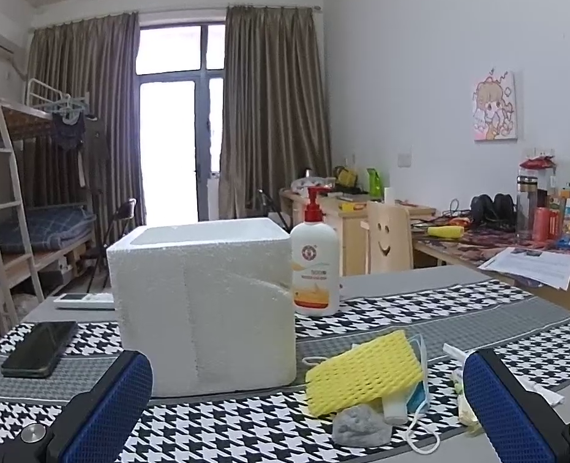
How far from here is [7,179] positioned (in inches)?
120.23

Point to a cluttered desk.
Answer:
(549, 245)

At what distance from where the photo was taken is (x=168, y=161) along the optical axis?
3.79m

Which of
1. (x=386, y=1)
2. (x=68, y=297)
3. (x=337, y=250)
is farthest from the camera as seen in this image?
(x=386, y=1)

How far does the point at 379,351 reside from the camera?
1.129ft

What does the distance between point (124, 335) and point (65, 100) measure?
3030 millimetres

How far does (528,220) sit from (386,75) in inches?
66.68

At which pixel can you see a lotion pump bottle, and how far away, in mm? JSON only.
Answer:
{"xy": [315, 260], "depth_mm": 549}

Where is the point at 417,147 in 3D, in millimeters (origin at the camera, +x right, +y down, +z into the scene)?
(780, -501, 2110)

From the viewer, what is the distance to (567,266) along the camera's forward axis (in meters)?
0.73

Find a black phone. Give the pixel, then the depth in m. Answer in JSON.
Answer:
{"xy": [39, 349], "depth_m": 0.412}

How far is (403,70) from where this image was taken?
2169mm

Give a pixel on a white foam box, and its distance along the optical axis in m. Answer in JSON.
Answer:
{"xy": [203, 306], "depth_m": 0.340}

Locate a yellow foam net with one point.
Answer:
(365, 370)

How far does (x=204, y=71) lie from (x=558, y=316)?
3922 mm

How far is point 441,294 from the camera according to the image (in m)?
0.63

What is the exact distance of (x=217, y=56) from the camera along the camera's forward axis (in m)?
3.70

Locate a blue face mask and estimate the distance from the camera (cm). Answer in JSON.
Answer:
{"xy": [420, 394], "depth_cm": 31.4}

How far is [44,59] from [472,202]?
421.3 centimetres

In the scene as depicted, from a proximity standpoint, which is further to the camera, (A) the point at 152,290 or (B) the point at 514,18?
(B) the point at 514,18

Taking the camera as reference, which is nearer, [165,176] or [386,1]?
[386,1]

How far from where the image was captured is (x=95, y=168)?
3.27 metres

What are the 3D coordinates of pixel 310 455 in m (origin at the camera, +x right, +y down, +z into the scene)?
(0.019, 0.181, 0.266)
